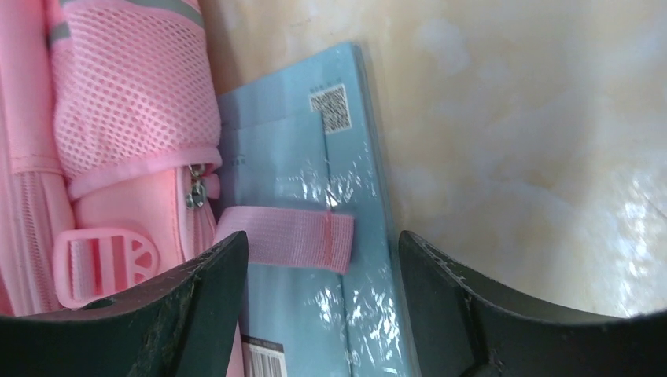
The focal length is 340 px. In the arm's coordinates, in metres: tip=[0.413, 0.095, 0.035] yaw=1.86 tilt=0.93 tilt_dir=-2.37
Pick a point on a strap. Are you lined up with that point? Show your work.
Strap: at (297, 239)
Spot straight below the gripper: (327, 236)
Offset right in the picture: about -0.014 m
Offset up in the picture: about -0.002 m
Picture right, in the arm's axes = (cos(yaw), sin(yaw)) = (cos(1.86), sin(1.86)) = (-0.285, 0.958)
Picture up, in the arm's axes = (-sin(yaw), cos(yaw)) = (-0.958, -0.285)
Move = offset right * picture right + offset up * picture up = -0.014 * (-0.285, 0.958) + (-0.002) * (-0.958, -0.285) = (0.006, -0.013) m
New position = tip + move = (0.413, 0.095) + (0.006, -0.013) = (0.419, 0.082) m
Length of the move = sqrt(0.006^2 + (-0.013)^2) = 0.014 m
Lined up (within 0.02 m)? 0.014 < 0.02, so yes
